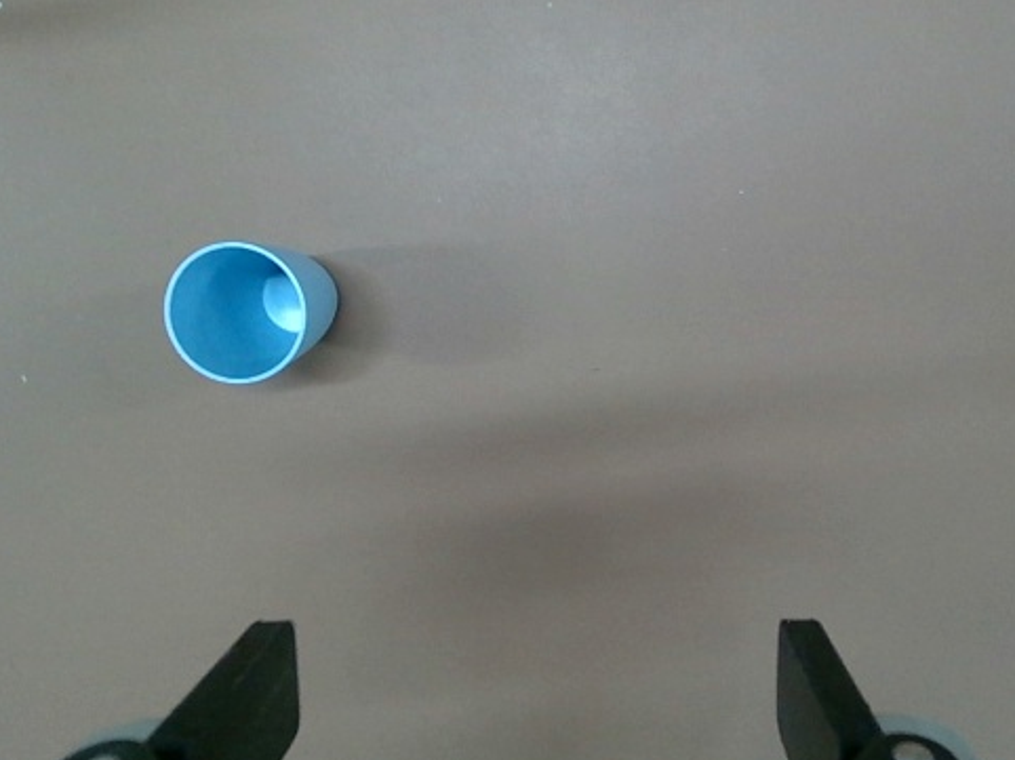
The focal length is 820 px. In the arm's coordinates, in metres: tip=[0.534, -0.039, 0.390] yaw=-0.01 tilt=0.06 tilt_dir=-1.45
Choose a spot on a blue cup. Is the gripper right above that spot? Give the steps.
Blue cup: at (251, 308)
Where the gripper would land: (573, 332)
Offset right in the picture ≈ -0.214 m
Offset up in the picture ≈ 0.023 m
Picture right, in the arm's axes = (cos(yaw), sin(yaw)) = (cos(-0.01), sin(-0.01)) = (1.000, -0.010)
Picture up, in the arm's axes = (-sin(yaw), cos(yaw)) = (0.010, 1.000)
Move = offset right × picture right + offset up × picture up = -0.214 × (1.000, -0.010) + 0.023 × (0.010, 1.000) = (-0.214, 0.025) m
Goal = tip + move = (0.534, -0.039) + (-0.214, 0.025) = (0.320, -0.014) m
Distance to move = √((-0.214)² + 0.025²) = 0.215 m
Lined up (within 0.02 m)? 0.215 ≥ 0.02, so no
